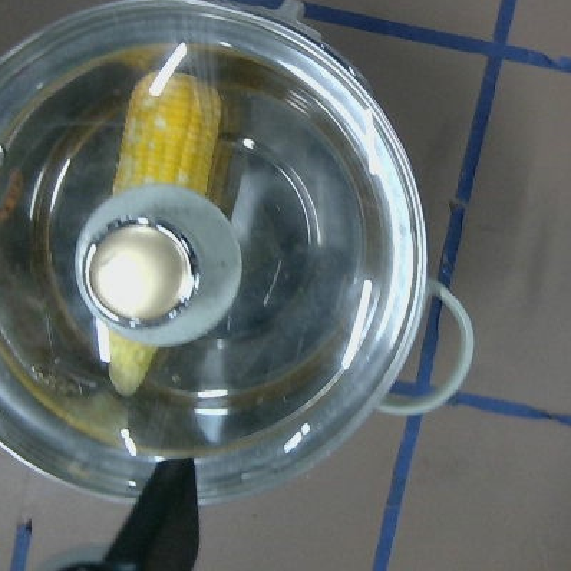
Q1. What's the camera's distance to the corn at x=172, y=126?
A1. 34.8 cm

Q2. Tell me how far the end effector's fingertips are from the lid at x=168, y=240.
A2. 13.7 cm

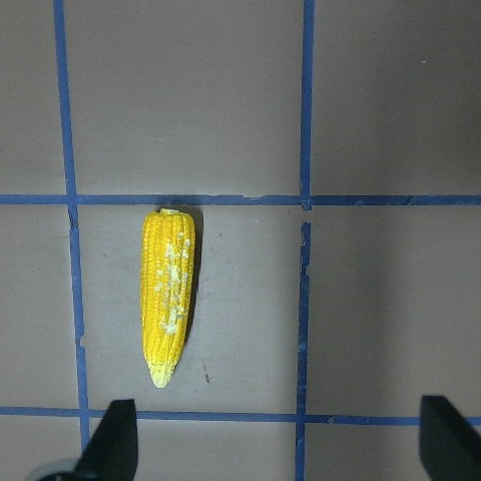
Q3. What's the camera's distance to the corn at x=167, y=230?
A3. 43.8 cm

